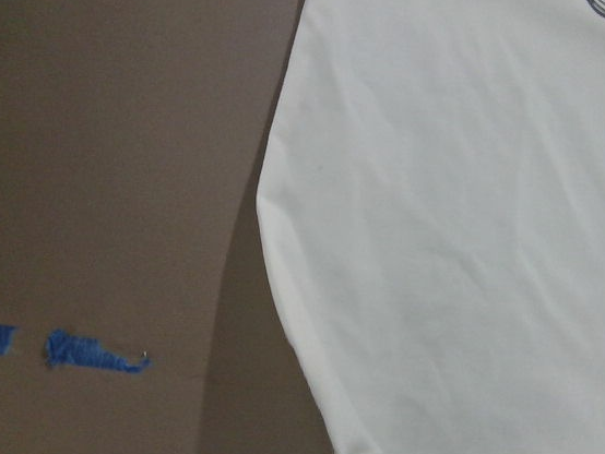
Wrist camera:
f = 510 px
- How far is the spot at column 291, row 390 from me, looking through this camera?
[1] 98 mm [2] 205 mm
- 2
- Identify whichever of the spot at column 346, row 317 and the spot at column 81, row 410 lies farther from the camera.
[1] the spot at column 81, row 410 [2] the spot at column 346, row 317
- 2
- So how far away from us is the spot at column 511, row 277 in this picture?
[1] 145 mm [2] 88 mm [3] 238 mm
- 3
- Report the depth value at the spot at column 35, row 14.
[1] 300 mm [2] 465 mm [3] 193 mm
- 3
